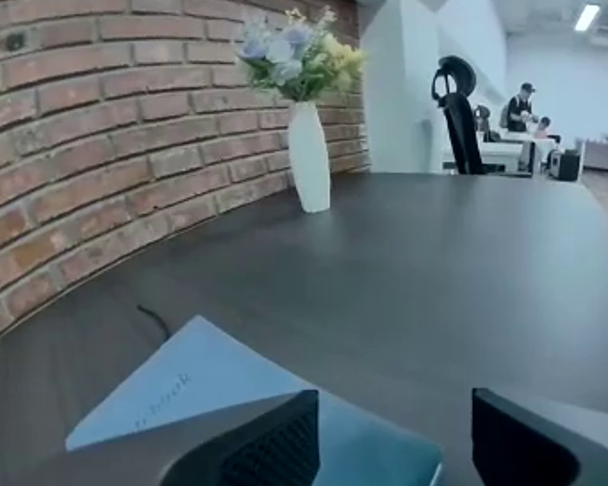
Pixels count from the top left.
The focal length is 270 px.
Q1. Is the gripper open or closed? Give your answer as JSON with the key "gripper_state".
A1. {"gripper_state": "open"}

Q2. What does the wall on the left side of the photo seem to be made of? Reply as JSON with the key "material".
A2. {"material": "brick"}

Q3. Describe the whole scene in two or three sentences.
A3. A gripper with two black fingers is above a dark tabletop, with a blue notebook beneath it. A white vase of blue and yellow flowers stands farther back, beside a wall on the left. In the background on the right is a bright office-like room with a black chair and people near a white table.

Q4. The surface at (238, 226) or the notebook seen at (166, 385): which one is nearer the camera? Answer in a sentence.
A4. Between the surface at (238, 226) and the notebook seen at (166, 385), the one that comes first in depth is the notebook seen at (166, 385).

